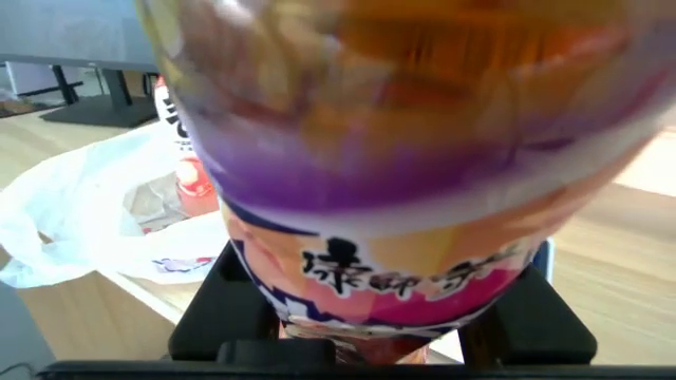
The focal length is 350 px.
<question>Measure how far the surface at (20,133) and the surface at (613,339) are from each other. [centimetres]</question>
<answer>96.8 centimetres</answer>
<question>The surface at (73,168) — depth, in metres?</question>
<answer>0.363 metres</answer>
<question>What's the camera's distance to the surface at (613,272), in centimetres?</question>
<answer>35.5 centimetres</answer>
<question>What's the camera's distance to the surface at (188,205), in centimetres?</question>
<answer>40.7 centimetres</answer>
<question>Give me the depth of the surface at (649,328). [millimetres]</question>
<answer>295 millimetres</answer>
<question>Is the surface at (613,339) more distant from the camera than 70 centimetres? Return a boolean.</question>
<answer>false</answer>
